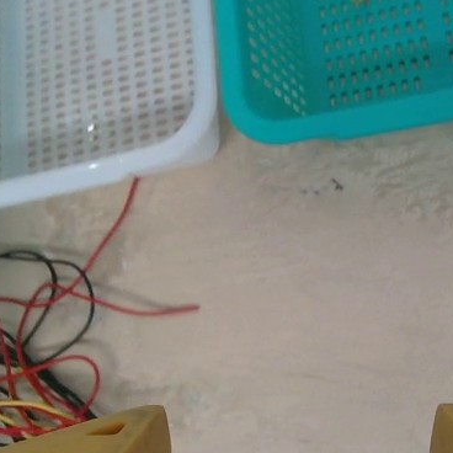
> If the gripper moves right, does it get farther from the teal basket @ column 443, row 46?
nope
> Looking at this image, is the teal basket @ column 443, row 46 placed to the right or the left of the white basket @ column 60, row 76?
right
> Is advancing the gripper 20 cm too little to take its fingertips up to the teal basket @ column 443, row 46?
yep
